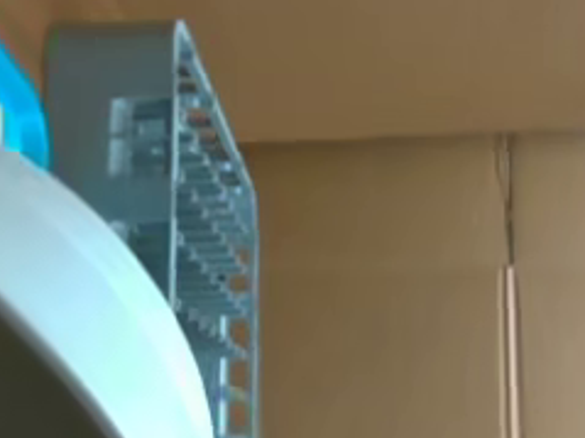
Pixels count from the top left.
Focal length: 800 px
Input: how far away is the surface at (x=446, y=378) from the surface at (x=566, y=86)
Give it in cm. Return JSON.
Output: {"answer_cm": 42.1}
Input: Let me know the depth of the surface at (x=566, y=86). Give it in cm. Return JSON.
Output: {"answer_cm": 105.4}
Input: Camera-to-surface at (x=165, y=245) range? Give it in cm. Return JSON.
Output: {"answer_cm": 57.0}
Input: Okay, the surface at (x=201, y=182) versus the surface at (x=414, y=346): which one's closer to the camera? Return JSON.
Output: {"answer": "surface at (x=201, y=182)"}
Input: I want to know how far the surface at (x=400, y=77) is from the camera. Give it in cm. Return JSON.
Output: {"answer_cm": 100.7}
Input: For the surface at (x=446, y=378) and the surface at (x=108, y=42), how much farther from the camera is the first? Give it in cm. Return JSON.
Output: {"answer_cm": 53.7}
